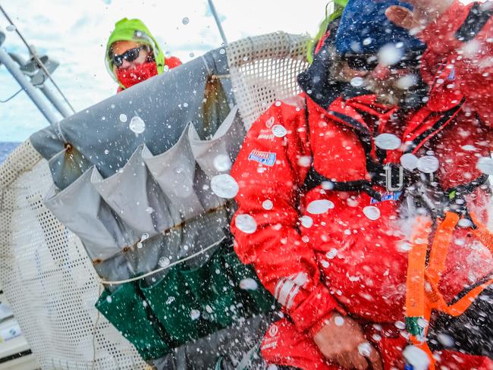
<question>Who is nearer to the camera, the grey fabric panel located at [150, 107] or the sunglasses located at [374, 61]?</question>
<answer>The nearer to the camera, of the grey fabric panel located at [150, 107] and the sunglasses located at [374, 61], is the sunglasses.</answer>
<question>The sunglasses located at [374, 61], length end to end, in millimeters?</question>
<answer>The estimated length of the sunglasses located at [374, 61] is 146 mm.</answer>
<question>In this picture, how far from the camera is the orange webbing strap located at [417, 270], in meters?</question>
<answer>The orange webbing strap located at [417, 270] has a depth from the camera of 0.649 m.</answer>
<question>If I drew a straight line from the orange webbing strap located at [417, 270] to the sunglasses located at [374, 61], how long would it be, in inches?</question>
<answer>The orange webbing strap located at [417, 270] and the sunglasses located at [374, 61] sit about 15.7 in from each other.</answer>
